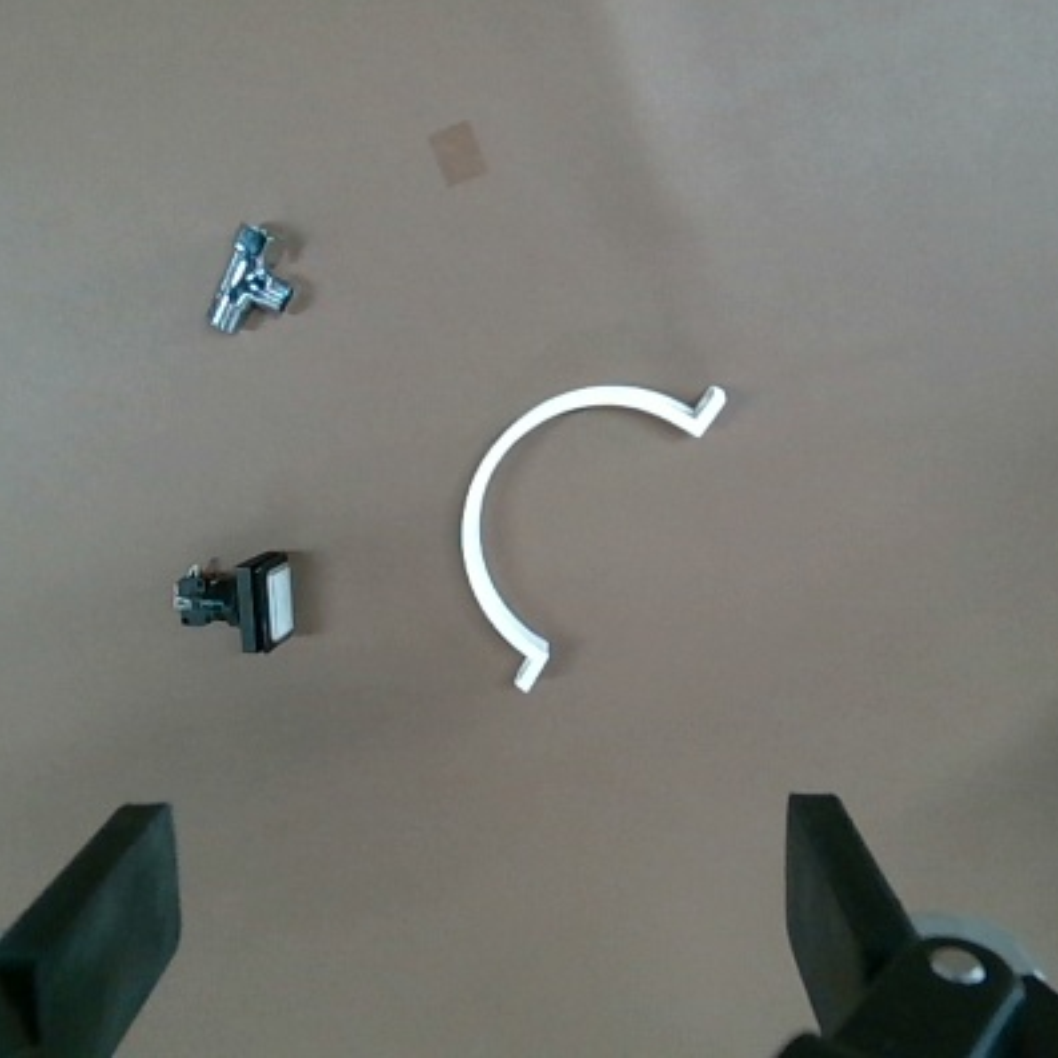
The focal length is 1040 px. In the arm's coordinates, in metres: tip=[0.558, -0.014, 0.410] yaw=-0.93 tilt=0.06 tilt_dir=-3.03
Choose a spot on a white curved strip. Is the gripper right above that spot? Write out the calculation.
White curved strip: pixel (683, 417)
Spot straight below the gripper: (558, 434)
Gap right in the image ≈ 0.069 m
Gap up in the image ≈ 0.010 m
Image right, in the arm's axes = (cos(yaw), sin(yaw)) = (cos(-0.93), sin(-0.93)) = (0.598, -0.802)
Image up, in the arm's axes = (-sin(yaw), cos(yaw)) = (0.802, 0.598)
Move = gap right × image right + gap up × image up = 0.069 × (0.598, -0.802) + 0.010 × (0.802, 0.598) = (0.049, -0.049) m
Target = tip + move = (0.558, -0.014) + (0.049, -0.049) = (0.607, -0.063) m
Distance to move = √(0.049² + (-0.049)²) = 0.069 m
Lined up (within 0.02 m)? 0.069 ≥ 0.02, so no
